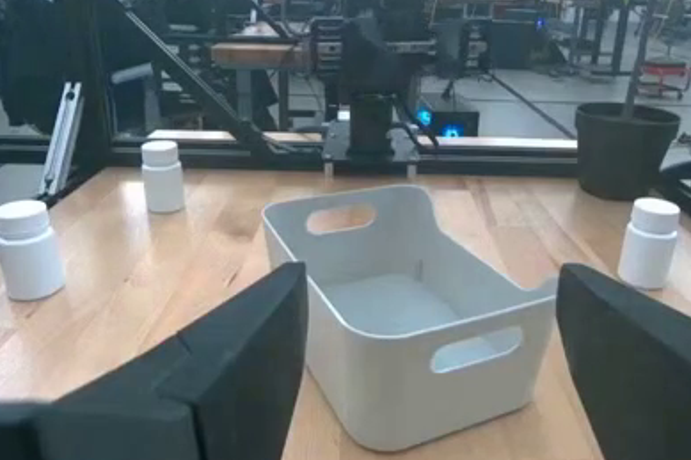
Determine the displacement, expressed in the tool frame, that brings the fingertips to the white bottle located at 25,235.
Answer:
left by 275 millimeters / down by 115 millimeters / forward by 301 millimeters
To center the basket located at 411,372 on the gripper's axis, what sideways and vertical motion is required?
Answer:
right by 7 millimeters / down by 128 millimeters
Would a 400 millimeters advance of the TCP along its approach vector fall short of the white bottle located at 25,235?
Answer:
no
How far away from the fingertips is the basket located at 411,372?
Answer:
200 millimeters
